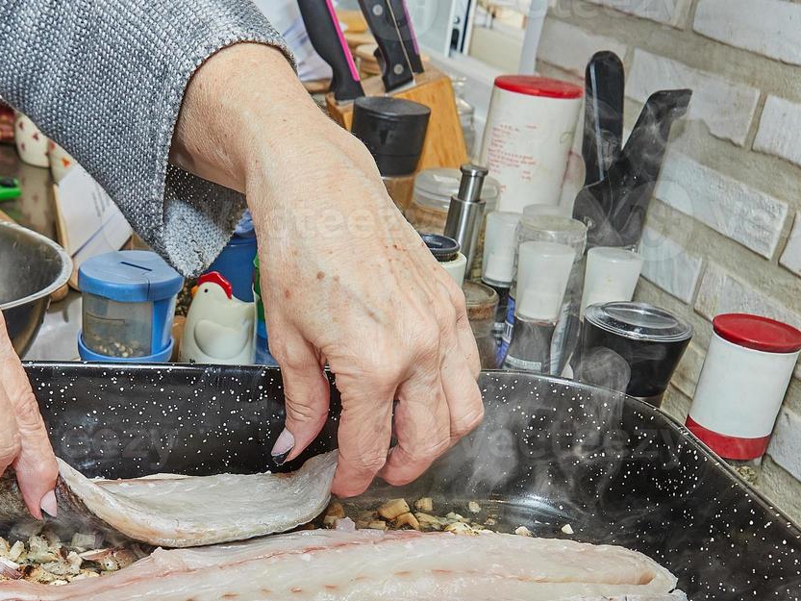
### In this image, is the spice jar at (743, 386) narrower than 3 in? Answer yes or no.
yes

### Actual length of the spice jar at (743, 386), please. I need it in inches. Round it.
3

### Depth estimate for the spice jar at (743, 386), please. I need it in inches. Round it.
27

